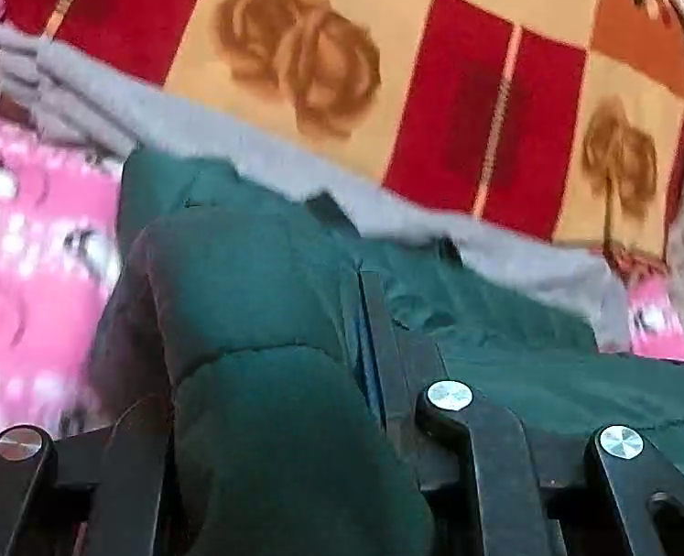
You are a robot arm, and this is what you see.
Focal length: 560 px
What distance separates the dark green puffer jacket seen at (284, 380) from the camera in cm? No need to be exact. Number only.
9

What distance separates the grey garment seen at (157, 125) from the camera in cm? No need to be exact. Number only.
49

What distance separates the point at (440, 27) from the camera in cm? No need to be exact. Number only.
64

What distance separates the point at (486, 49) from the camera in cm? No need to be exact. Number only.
67

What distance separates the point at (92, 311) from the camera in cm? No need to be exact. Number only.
33

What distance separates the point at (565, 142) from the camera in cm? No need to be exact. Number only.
75

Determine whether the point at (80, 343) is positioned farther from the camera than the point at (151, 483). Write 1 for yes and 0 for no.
1

